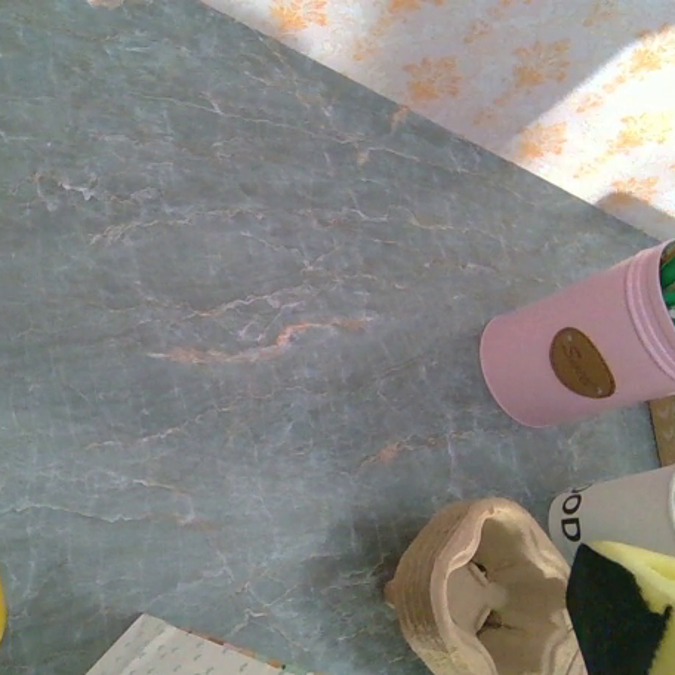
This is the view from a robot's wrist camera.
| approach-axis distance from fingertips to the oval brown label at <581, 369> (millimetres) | 310 |
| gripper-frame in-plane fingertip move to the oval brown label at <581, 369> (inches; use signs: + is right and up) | (8.5, -4.7) |
